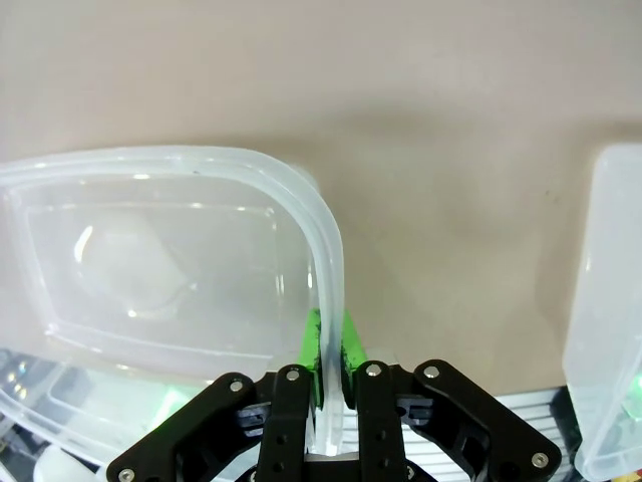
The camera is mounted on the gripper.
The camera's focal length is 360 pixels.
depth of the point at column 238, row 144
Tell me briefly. Looks like 20.0 centimeters.
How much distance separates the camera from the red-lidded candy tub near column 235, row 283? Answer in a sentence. No red-lidded candy tub in view, so I can't say.
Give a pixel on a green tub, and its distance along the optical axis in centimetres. I can't find the green tub in this picture.
